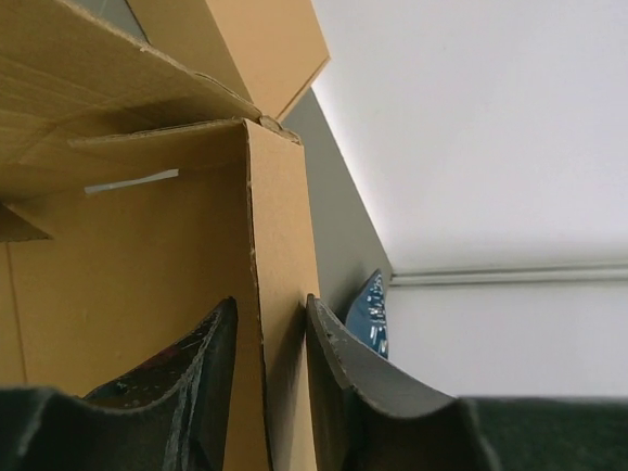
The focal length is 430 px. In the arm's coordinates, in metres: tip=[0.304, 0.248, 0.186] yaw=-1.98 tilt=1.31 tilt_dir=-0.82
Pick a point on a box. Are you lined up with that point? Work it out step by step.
Box: pixel (65, 285)
Going straight down, the gripper lands at: (110, 312)
Error right in the picture: about -0.006 m
Error up in the picture: about 0.014 m
Picture right, in the arm's axes = (cos(yaw), sin(yaw)) = (cos(-1.98), sin(-1.98)) = (-0.398, -0.917)
Picture up, in the arm's axes = (-sin(yaw), cos(yaw)) = (0.917, -0.398)
Move = error right * picture right + error up * picture up = -0.006 * (-0.398, -0.917) + 0.014 * (0.917, -0.398) = (0.015, 0.000) m
New position = tip + move = (0.304, 0.248) + (0.015, 0.000) = (0.319, 0.248) m
Length of the move = sqrt(0.015^2 + 0.000^2) = 0.015 m
Lined up (within 0.02 m)? 0.015 < 0.02, so yes
